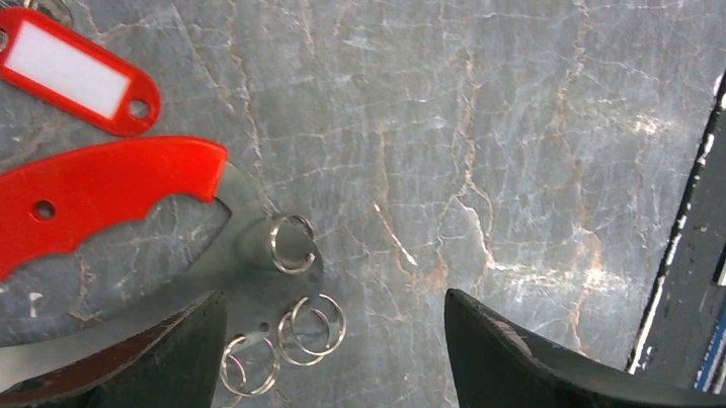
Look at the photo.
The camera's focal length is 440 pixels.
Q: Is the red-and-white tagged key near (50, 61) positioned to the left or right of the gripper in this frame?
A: left
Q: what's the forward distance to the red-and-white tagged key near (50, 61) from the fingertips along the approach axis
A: approximately 0.042m
